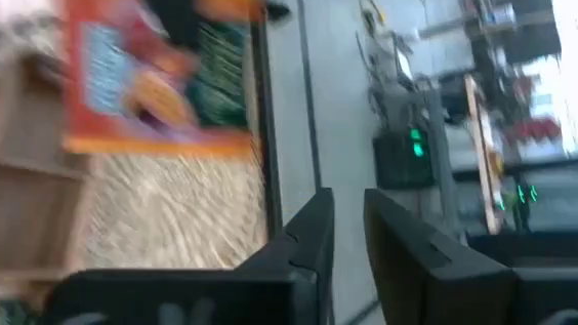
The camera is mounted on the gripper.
The fingertips would come level with the wooden divided tray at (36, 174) after a forward move of 6.1 in.
With respect to the fingers, the wooden divided tray is located on the left.
